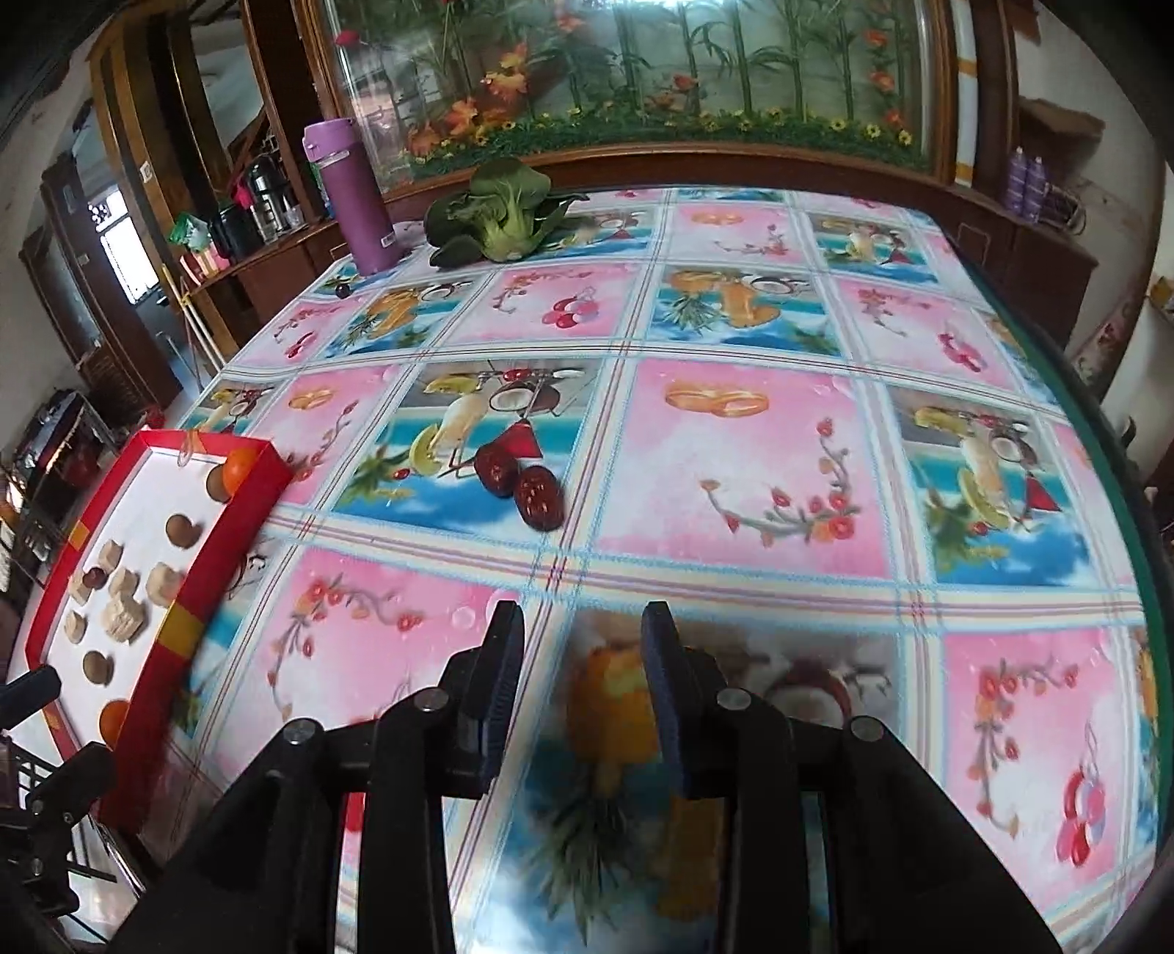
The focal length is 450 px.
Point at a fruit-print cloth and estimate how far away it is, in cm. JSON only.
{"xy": [797, 435], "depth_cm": 19.9}
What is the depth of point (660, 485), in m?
0.193
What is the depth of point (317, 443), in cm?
26.0
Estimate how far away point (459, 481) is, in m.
0.214
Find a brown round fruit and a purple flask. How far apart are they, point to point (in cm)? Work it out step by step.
Brown round fruit: pixel (536, 494), depth ≈ 18.4 cm
Purple flask: pixel (332, 144), depth ≈ 33.5 cm
Offset across the image ≈ 47.8 cm
Depth offset = 33.5 − 18.4 = 15.1 cm
Distance = √(offset across the image² + depth offset²) = √(47.8² + 15.1²) = 50.1 cm
